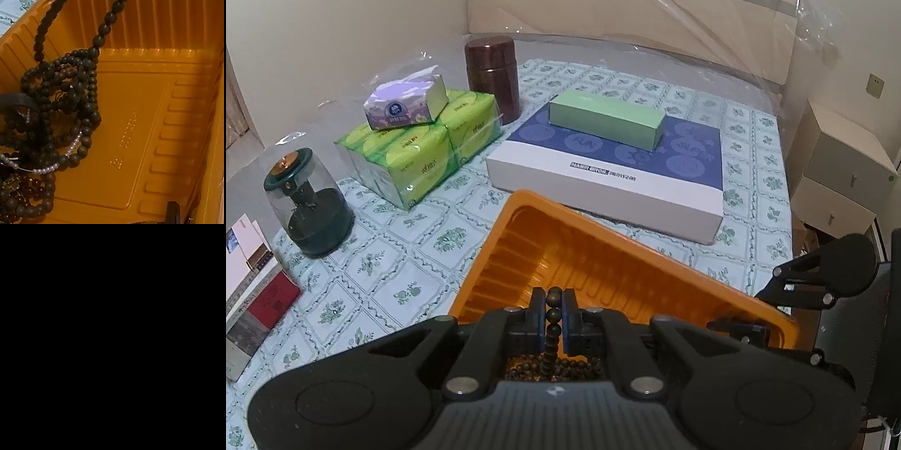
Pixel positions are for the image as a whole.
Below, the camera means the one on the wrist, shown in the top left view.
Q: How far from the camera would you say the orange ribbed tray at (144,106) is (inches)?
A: 8.9 inches
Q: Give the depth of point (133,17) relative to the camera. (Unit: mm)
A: 281 millimetres
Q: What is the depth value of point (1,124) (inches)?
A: 9.0 inches
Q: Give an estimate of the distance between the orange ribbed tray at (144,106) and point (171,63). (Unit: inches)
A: 2.1 inches
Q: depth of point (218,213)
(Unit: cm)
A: 9.2 centimetres
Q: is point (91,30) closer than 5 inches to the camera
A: no
